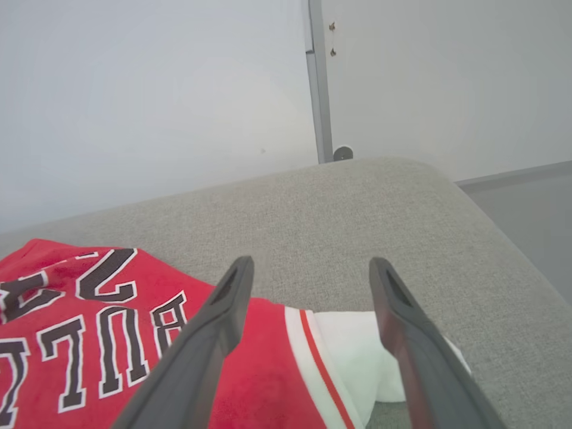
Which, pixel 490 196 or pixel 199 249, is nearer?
pixel 199 249

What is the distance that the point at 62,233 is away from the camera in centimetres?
35.5

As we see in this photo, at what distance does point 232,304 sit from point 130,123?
0.473m

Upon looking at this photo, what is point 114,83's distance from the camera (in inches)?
16.80

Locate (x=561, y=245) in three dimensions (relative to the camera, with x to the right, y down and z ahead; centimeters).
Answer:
(54.4, 6.1, 52.8)

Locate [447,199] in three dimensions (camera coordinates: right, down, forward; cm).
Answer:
(17.6, -1.6, 30.6)

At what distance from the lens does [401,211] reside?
298 mm

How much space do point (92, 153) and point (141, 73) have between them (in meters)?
0.159

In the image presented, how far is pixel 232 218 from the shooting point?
0.322 meters

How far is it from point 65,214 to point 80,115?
8.04 inches

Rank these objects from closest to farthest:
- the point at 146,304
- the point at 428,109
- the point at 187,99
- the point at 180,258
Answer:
the point at 146,304, the point at 180,258, the point at 187,99, the point at 428,109

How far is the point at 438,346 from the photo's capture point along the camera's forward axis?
2.57 inches

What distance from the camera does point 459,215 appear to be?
0.285 m

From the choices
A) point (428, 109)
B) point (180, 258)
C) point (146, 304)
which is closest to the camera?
point (146, 304)

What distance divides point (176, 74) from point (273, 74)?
0.143 m

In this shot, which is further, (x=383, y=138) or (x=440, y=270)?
(x=383, y=138)

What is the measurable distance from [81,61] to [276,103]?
10.82 inches

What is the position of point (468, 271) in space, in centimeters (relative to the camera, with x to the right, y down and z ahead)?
(15.2, 4.8, 23.4)

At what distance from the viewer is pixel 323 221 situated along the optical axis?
0.300 m

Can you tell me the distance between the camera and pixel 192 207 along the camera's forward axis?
0.350 meters

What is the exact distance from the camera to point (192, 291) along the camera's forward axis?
238 millimetres

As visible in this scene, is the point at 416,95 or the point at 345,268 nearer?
the point at 345,268

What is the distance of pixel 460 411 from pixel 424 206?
27.6 centimetres
